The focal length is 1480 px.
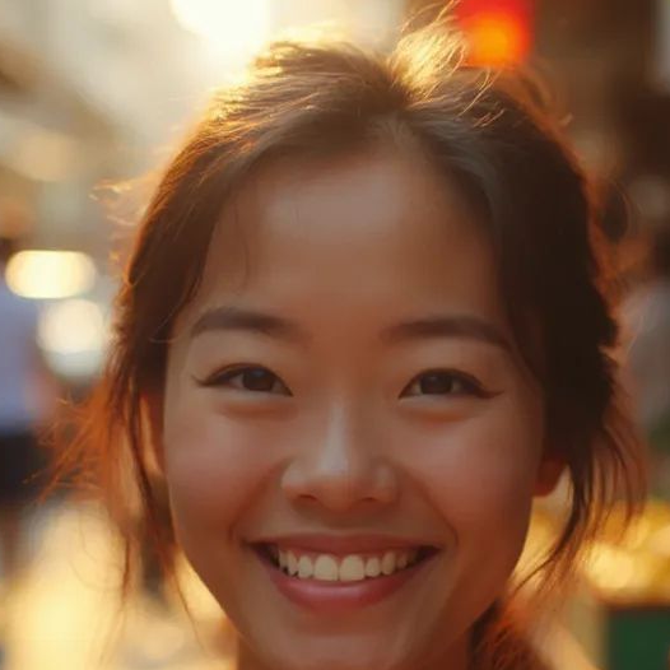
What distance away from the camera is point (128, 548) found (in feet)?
6.02

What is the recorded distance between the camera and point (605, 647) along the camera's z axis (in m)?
3.01

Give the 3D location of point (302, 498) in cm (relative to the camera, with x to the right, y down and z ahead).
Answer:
(-3, 16, 142)

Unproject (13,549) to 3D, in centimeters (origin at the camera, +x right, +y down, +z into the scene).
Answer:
(-194, 129, 885)

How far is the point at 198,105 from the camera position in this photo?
178 cm

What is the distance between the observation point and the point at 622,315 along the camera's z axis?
192 centimetres

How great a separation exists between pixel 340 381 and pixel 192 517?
200mm

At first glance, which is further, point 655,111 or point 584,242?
point 655,111

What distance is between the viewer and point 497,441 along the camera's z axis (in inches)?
56.7

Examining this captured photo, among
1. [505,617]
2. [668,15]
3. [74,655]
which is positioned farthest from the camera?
[74,655]

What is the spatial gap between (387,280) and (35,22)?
102 ft

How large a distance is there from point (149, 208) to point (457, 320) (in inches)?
15.0

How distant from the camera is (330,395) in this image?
1432mm

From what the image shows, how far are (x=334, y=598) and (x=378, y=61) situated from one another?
0.58 metres

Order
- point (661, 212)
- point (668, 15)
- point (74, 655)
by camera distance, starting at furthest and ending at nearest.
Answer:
1. point (661, 212)
2. point (74, 655)
3. point (668, 15)

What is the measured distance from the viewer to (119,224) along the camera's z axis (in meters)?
1.91

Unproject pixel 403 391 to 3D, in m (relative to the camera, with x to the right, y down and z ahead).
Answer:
(0.07, 0.06, 1.44)

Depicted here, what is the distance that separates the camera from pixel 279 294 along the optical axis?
4.76ft

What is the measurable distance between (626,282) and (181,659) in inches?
237

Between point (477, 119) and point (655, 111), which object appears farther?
point (655, 111)

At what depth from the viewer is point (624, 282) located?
1980mm

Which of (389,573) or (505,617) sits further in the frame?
(505,617)

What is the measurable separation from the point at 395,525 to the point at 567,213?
17.0 inches
